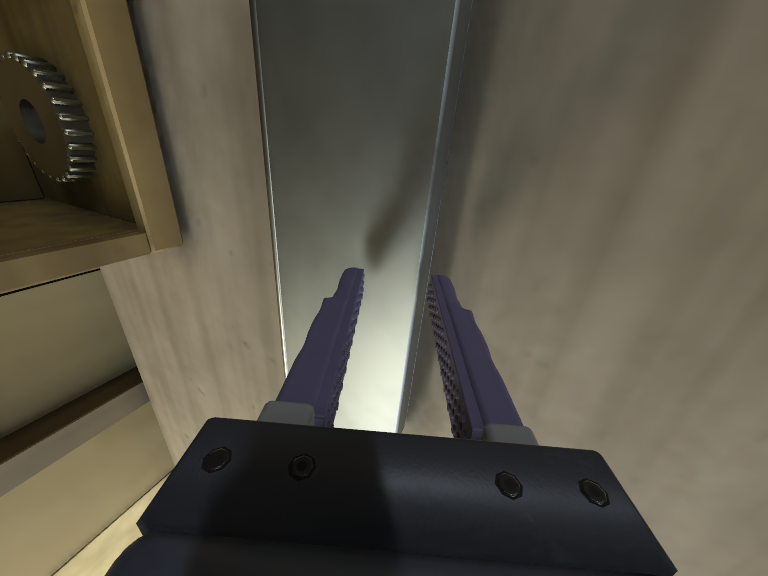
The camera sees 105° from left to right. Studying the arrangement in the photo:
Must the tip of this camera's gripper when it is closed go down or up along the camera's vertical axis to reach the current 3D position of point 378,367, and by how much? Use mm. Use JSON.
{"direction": "down", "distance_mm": 57}

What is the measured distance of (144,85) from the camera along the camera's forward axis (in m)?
0.235

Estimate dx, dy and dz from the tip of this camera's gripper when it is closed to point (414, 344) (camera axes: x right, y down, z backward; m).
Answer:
(0.016, 0.044, -0.049)

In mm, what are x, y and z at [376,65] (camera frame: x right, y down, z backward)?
(-3, -100, -133)

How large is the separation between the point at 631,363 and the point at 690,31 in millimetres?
159

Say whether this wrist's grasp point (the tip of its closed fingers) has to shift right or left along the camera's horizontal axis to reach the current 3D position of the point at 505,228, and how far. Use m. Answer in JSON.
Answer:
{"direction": "right", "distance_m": 0.065}

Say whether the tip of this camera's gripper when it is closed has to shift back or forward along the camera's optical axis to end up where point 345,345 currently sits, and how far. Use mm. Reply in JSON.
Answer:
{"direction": "back", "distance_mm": 62}

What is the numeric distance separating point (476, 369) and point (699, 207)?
139 mm

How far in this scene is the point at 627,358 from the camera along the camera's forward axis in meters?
0.173

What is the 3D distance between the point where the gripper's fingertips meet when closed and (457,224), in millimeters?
57

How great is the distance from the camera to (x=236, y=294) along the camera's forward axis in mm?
306

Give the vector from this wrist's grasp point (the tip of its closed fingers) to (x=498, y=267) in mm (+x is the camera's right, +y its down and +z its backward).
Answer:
(65, -11, -16)

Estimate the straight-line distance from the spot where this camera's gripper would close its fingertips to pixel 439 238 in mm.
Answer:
49

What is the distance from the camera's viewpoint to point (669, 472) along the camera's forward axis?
188 mm

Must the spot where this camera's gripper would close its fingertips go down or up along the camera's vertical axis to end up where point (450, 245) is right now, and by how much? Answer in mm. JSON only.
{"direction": "up", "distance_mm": 26}

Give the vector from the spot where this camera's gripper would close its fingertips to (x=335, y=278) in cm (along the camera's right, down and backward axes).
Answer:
(-3.8, -0.4, -2.1)

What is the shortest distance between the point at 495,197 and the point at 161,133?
29.3 centimetres

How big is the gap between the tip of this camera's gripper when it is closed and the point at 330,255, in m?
0.047

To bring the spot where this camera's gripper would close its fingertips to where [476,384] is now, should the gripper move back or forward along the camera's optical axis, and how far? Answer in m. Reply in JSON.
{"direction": "back", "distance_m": 0.080}

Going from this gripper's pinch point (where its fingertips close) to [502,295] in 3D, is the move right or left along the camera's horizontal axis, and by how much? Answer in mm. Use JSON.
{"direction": "right", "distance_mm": 70}
